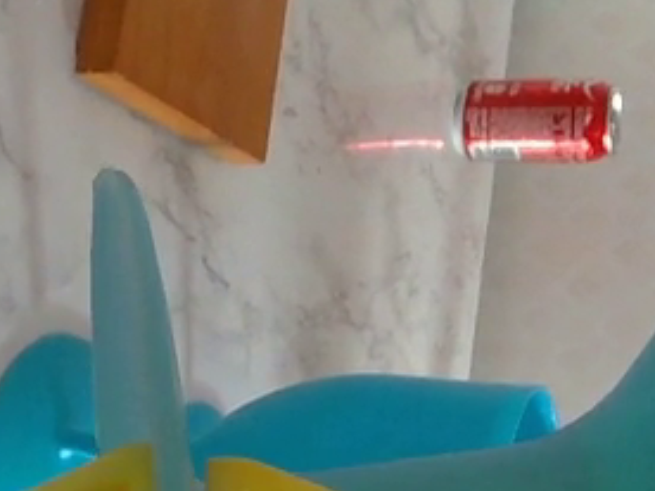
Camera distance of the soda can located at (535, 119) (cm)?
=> 73.5
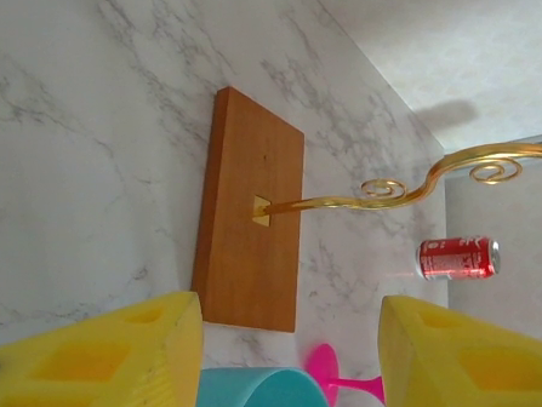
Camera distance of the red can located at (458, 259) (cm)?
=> 71.6
